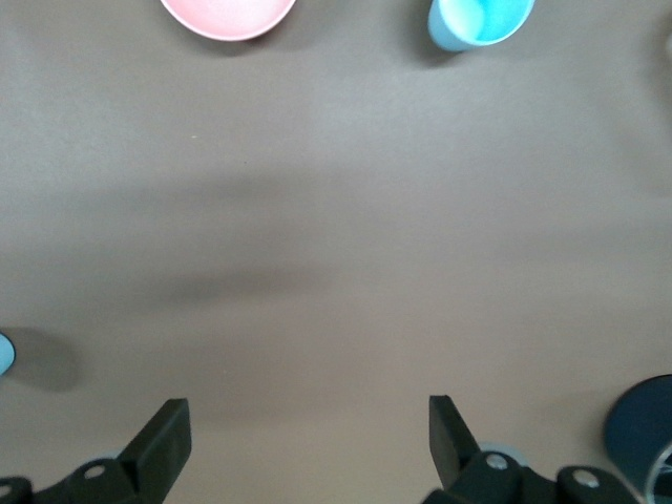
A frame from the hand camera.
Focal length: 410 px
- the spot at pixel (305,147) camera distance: 42.1 cm.
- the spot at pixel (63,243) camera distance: 44.7 cm.
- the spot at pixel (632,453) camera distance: 46.7 cm.
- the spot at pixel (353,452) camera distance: 52.8 cm.
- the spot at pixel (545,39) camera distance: 39.2 cm.
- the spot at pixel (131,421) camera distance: 51.3 cm.
